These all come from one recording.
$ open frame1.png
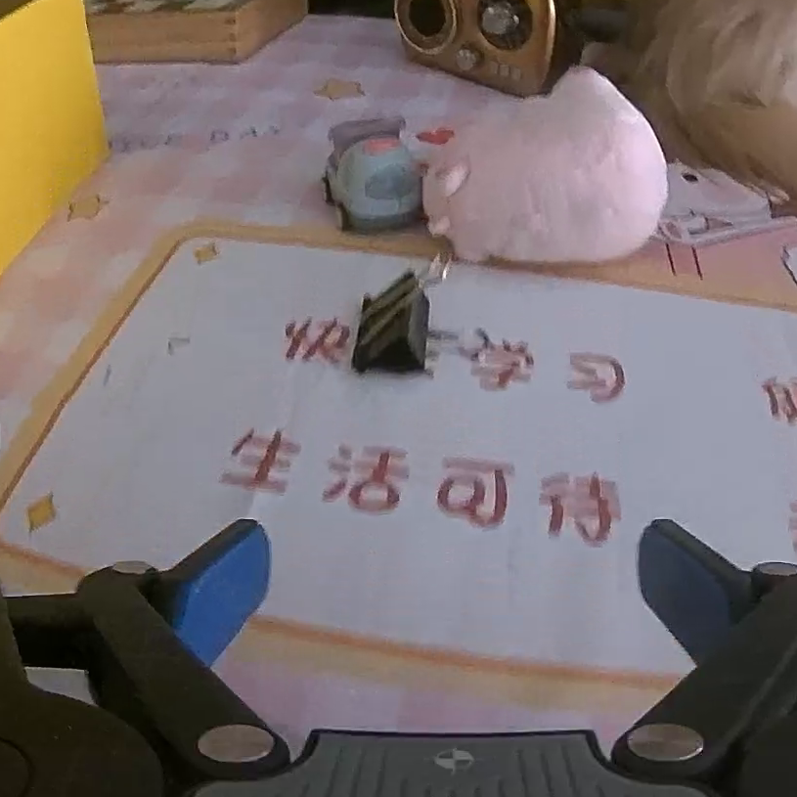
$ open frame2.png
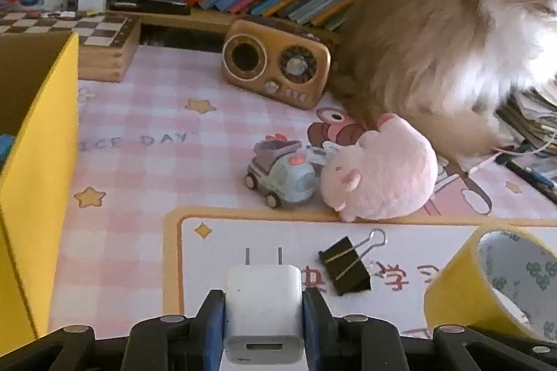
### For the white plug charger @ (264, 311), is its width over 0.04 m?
Nope.

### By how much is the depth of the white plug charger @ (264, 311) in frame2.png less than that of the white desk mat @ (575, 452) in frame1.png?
0.128 m.

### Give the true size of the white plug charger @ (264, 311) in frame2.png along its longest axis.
0.031 m.

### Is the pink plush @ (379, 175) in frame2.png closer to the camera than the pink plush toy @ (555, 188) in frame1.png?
Nope.

